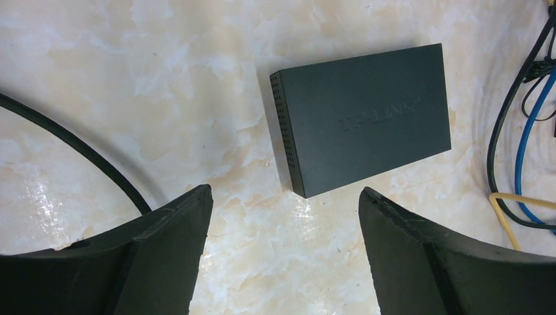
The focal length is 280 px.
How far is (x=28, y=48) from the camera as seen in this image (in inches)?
6.81

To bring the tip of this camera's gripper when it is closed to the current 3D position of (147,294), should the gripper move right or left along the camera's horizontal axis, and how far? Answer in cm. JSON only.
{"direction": "left", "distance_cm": 3.9}

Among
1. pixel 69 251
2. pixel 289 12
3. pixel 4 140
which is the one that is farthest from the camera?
pixel 289 12

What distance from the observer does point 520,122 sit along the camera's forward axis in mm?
341

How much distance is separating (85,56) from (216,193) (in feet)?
0.421

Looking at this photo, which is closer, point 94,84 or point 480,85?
point 94,84

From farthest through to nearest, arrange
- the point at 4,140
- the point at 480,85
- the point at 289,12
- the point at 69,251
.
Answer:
the point at 480,85
the point at 289,12
the point at 4,140
the point at 69,251

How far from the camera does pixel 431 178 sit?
0.981ft

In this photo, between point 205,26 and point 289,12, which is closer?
point 205,26

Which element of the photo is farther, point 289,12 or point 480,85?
point 480,85

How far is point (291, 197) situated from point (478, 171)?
0.232m

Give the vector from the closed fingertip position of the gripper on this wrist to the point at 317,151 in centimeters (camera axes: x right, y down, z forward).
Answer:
(2.7, -2.4, 7.1)

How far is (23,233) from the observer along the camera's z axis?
0.595 ft

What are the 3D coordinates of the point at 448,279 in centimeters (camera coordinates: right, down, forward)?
(4.0, 2.9, 6.7)

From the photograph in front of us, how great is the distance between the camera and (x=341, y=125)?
225 millimetres

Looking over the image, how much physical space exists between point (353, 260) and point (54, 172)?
0.831 ft

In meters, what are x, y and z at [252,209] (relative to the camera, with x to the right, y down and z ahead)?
(-0.025, 0.043, 0.234)

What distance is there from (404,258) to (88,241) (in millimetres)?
95

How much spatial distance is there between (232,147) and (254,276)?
11.1 centimetres

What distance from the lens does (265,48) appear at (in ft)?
0.735

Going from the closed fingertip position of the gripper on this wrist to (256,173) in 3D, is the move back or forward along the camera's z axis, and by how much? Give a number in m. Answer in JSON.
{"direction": "forward", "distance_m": 0.082}

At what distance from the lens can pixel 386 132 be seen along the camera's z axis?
241 millimetres

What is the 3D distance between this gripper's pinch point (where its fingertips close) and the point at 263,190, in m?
0.088

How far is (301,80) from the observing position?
0.210 meters

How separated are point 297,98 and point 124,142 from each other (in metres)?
0.126

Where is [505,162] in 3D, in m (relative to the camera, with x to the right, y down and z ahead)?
(0.270, 0.006, 0.339)

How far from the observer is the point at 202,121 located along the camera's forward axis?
0.213 meters
